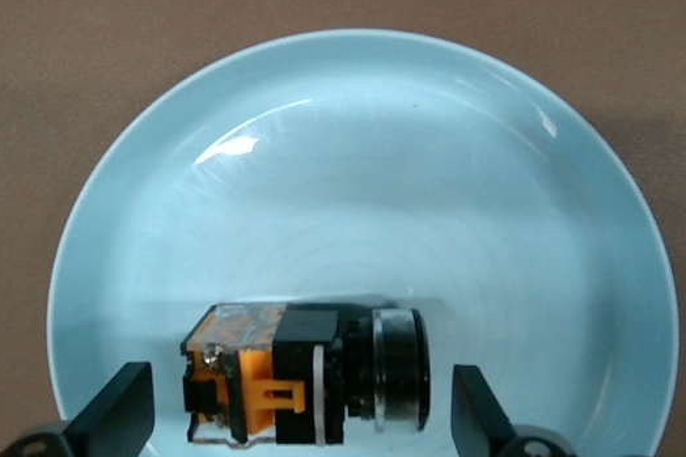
How far must I translate sideways so my jaws align with the blue plate located at (356, 143)?
0.017 m right
Find: distance between gripper tips and the orange switch located at (306, 376).
1. 0.035 m
2. 0.059 m
1
